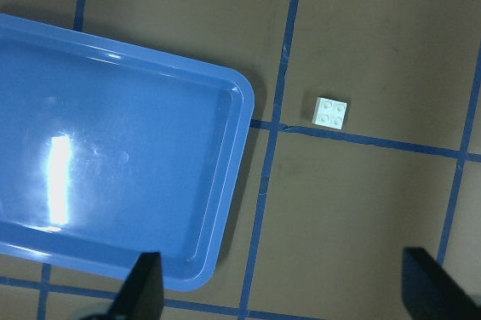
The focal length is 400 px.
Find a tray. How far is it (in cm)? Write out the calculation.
Location: (111, 140)
Edge pixels: (67, 266), (119, 41)
Apparent size = √((119 - 67)² + (266 - 41)²) = 231 px
Physical size ≈ 26.3 cm
Depth = focal length · physical size / apparent size = 400 · 26.3 / 231 = 45.5 cm
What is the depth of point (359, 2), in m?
0.470
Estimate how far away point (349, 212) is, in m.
0.493
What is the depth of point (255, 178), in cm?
48.5
